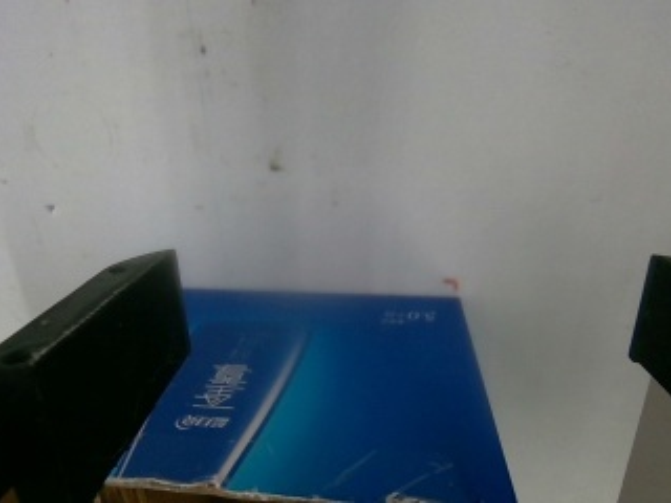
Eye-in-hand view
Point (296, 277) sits 309 millimeters from the camera.
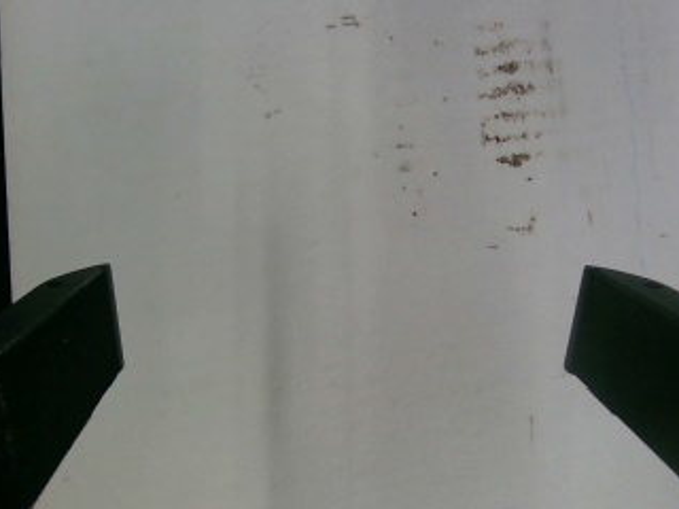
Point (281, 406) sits 212 millimeters from the camera.
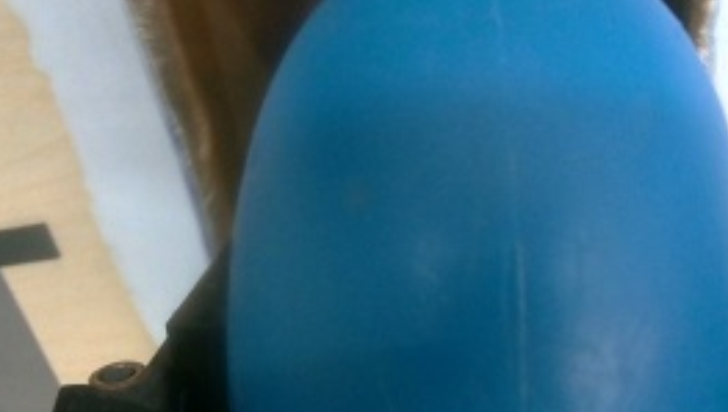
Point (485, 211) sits 64 millimeters from the camera.
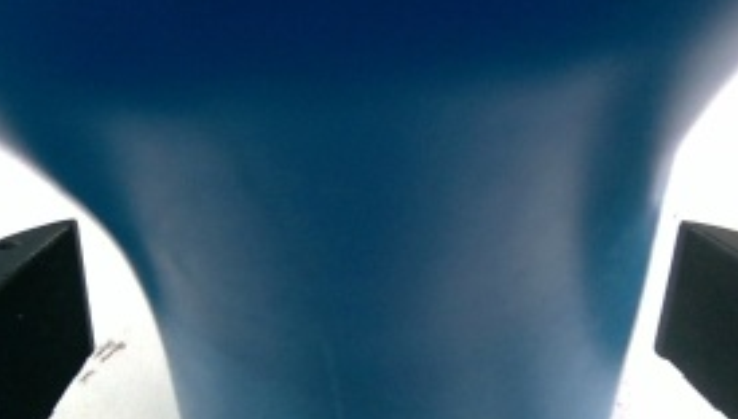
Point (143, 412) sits 157 millimeters from the camera.
